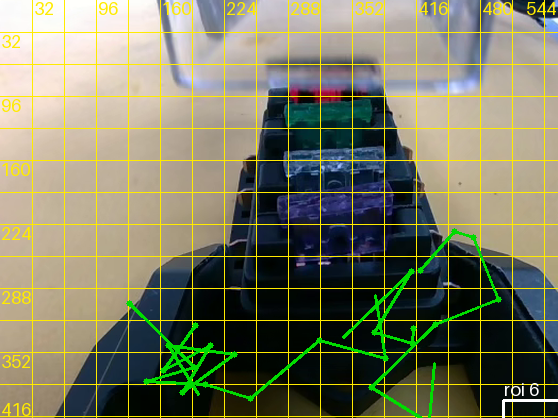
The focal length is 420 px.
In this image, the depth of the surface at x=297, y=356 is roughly 0.080 m.
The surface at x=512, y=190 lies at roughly 0.129 m from the camera.
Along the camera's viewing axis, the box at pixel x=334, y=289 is 0.078 m out.
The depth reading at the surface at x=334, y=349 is 0.080 m.
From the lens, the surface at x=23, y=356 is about 0.095 m away.
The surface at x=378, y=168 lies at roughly 0.098 m from the camera.
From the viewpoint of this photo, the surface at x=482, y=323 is 0.075 m away.
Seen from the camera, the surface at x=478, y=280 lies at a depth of 0.077 m.
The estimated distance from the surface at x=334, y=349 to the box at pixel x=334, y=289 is 0.012 m.
